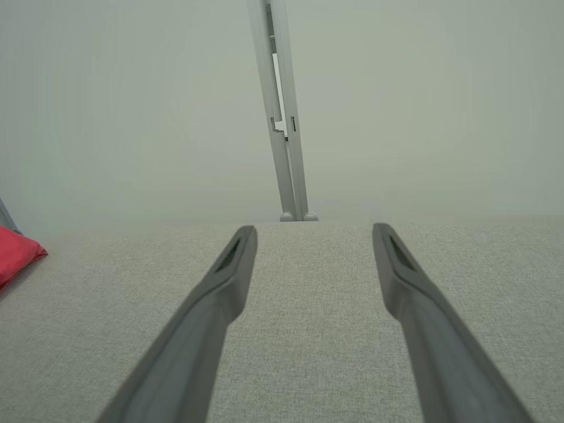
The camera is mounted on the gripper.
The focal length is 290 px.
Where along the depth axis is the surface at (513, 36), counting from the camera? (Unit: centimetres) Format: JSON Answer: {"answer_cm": 54.2}
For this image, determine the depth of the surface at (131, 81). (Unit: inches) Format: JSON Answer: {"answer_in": 30.2}
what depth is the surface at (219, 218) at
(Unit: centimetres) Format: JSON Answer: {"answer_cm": 89.0}
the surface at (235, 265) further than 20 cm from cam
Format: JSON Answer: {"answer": false}
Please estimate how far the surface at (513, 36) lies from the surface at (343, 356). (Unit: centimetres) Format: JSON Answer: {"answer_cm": 70.8}
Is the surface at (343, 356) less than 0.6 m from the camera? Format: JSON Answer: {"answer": true}
